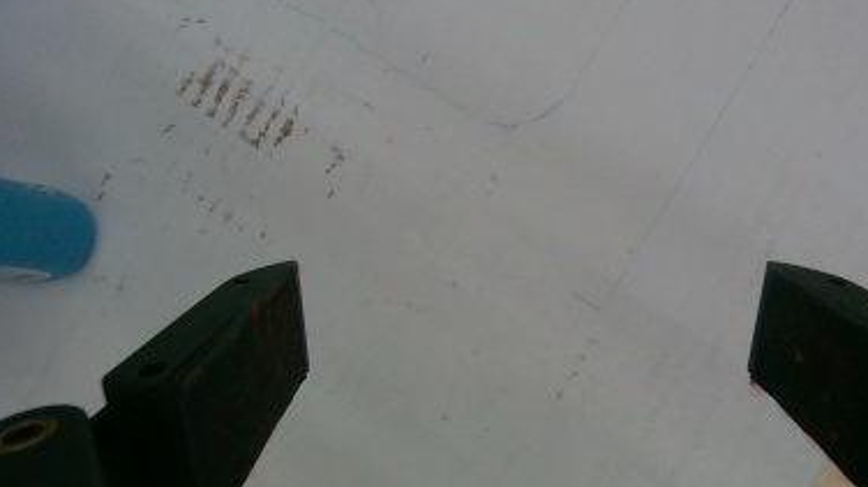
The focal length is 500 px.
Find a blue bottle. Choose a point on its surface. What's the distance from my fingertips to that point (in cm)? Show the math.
Where the fingertips would meet: pixel (518, 283), depth ≈ 11.2 cm
Blue bottle: pixel (42, 227), depth ≈ 26.1 cm
Ahead = object depth − fingertip depth = 26.1 − 11.2 = 14.9 cm
Right of the fingertips ≈ -23.8 cm
Down from the fingertips ≈ -2.1 cm
Straight-line distance = √(ahead² + right² + down²) = √(14.9² + (-23.8)² + (-2.1)²) = 28.2 cm
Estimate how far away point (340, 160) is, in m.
0.282
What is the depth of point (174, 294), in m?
0.279
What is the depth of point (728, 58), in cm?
27.2
